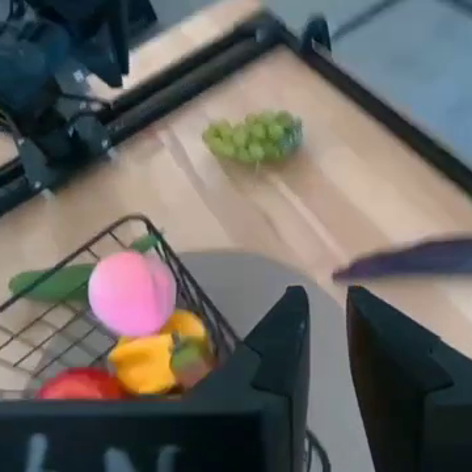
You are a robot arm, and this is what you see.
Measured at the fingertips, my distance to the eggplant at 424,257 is 13 inches.
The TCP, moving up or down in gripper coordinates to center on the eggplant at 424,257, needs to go 4 inches down.
